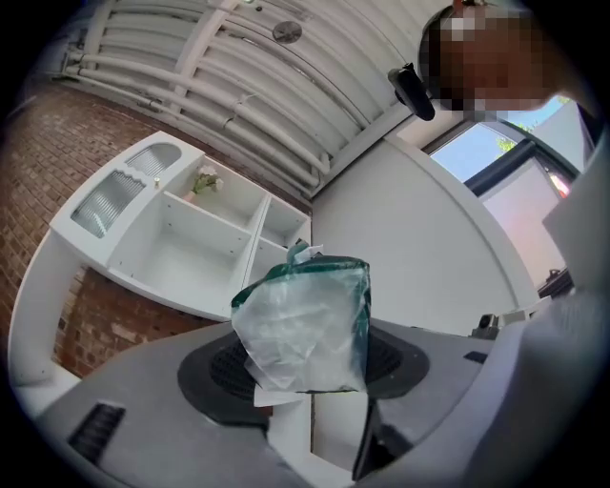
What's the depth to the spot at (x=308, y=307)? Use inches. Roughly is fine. 3 inches
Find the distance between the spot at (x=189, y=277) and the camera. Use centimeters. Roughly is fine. 53 centimeters
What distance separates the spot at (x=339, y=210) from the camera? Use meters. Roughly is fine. 1.32 meters
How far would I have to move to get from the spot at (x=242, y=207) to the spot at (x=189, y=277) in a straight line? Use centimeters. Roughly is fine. 51 centimeters
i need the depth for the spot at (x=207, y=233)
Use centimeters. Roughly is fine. 58 centimeters
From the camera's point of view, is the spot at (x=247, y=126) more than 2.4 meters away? No
